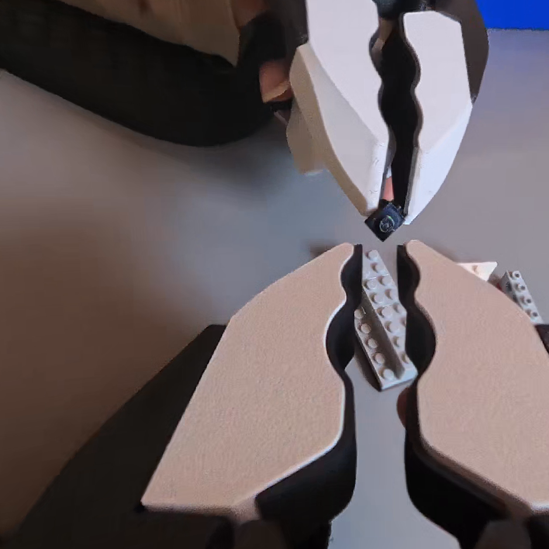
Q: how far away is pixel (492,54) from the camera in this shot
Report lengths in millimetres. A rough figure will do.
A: 391
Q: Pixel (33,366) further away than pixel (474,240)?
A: Nope
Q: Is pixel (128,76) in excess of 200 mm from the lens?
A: Yep
